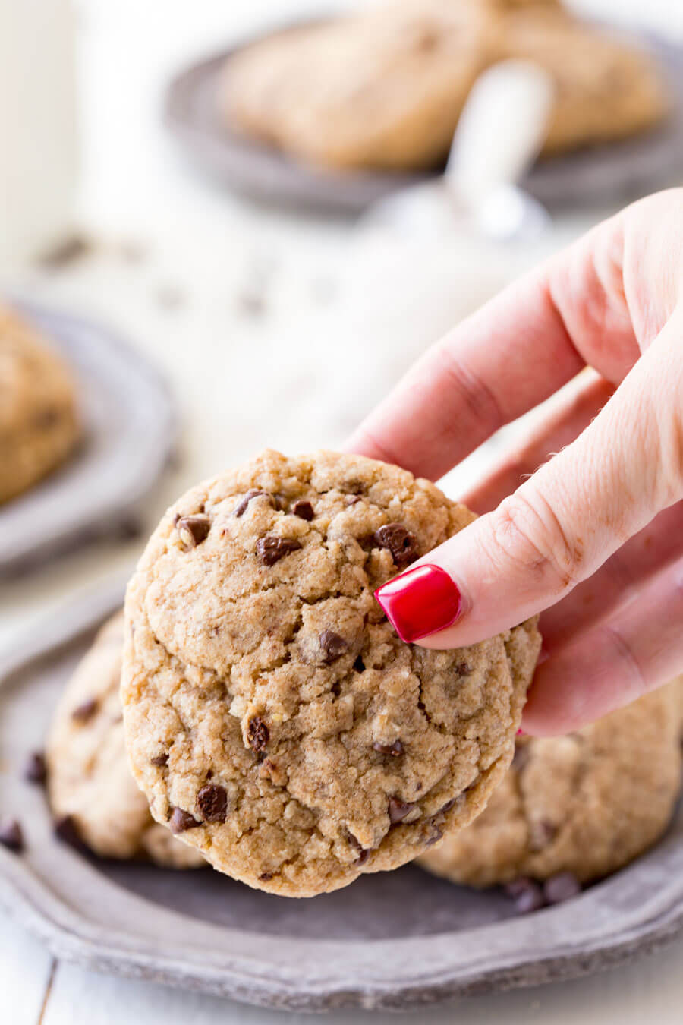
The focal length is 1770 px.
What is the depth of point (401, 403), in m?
0.388
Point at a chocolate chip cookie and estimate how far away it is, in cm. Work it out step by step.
Location: (306, 676)
Edge pixels: (254, 460), (358, 872)
Span in pixels = √((358 − 254)² + (872 − 460)²) = 425 px
Real span ≈ 7.8 cm
Depth = focal length × real span / span in pixels = 1770 × 7.8 / 425 = 32.5 cm
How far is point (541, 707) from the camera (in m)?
0.367
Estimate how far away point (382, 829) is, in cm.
32.4
